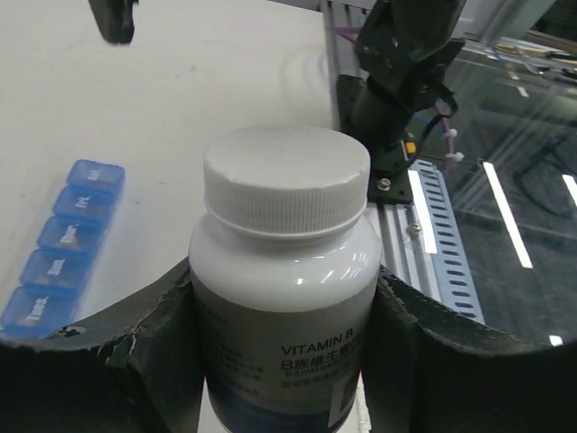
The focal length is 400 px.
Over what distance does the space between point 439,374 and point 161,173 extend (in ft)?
1.093

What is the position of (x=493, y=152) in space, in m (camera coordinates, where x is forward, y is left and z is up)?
(0.503, -0.262, 0.082)

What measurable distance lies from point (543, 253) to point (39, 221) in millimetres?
481

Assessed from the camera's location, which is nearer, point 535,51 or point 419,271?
point 419,271

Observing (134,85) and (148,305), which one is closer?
(148,305)

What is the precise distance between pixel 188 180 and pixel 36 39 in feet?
0.825

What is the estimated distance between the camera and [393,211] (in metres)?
0.403

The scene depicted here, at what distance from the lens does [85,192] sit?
30.3cm

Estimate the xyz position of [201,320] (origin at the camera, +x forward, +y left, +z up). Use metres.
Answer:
(0.103, 0.023, -0.027)

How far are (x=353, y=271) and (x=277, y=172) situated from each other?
28 millimetres

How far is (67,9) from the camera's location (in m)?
0.464

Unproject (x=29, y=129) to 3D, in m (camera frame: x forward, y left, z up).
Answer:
(0.352, 0.236, 0.079)

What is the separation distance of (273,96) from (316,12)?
23.1cm

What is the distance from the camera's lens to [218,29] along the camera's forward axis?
512 mm

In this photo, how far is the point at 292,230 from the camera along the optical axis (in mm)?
81

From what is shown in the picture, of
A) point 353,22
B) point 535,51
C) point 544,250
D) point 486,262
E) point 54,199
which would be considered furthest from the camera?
point 535,51

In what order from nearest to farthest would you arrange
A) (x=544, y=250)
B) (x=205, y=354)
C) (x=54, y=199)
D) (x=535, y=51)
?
(x=205, y=354)
(x=54, y=199)
(x=544, y=250)
(x=535, y=51)

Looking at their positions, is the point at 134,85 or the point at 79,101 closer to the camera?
the point at 79,101

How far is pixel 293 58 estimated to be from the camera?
514 mm

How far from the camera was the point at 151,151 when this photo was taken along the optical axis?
0.370 metres

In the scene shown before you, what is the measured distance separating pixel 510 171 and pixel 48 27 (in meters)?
0.571

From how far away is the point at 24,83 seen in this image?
382mm

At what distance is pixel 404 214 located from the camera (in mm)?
404
